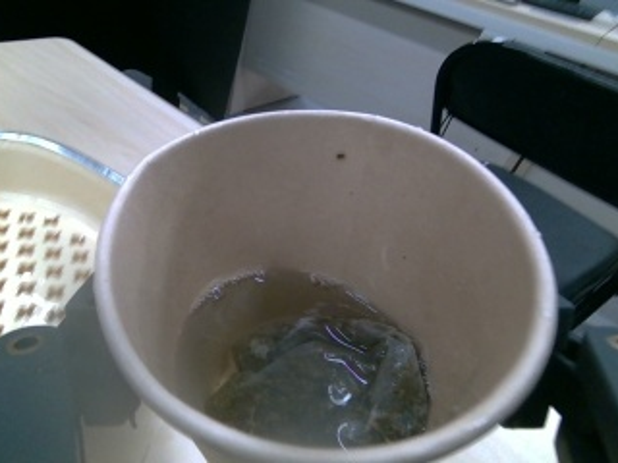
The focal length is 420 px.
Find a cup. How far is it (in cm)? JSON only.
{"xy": [329, 193], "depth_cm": 12.3}
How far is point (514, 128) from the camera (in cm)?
72.9
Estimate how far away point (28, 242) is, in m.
0.181
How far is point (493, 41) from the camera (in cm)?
66.8
